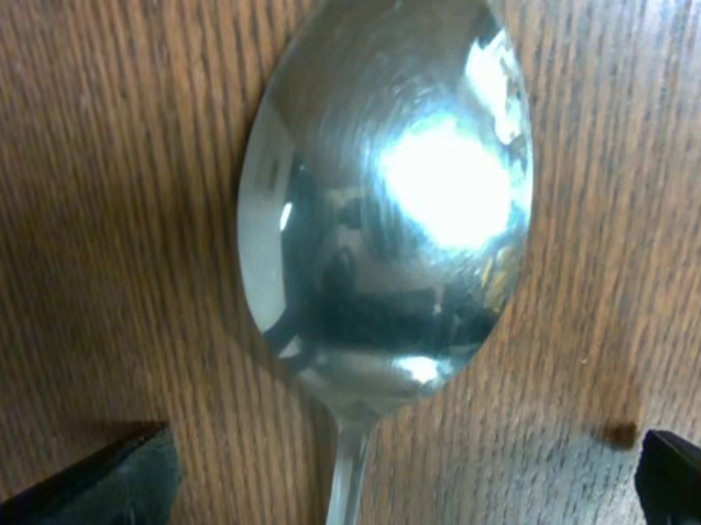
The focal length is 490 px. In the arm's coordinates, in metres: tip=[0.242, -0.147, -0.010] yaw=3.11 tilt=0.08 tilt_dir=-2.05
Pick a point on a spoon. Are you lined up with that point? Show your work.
Spoon: at (386, 182)
Where the gripper would land: (402, 436)
Error right in the image ≈ -0.003 m
Error up in the image ≈ 0.052 m
Image right, in the arm's axes = (cos(yaw), sin(yaw)) = (cos(3.11), sin(3.11)) = (-1.000, 0.032)
Image up, in the arm's axes = (-sin(yaw), cos(yaw)) = (-0.032, -1.000)
Move = error right × image right + error up × image up = -0.003 × (-1.000, 0.032) + 0.052 × (-0.032, -1.000) = (0.001, -0.052) m
New position = tip + move = (0.242, -0.147) + (0.001, -0.052) = (0.243, -0.199) m
Length of the move = √(0.001² + (-0.052)²) = 0.052 m
Lined up (within 0.02 m)? 0.052 ≥ 0.02, so no
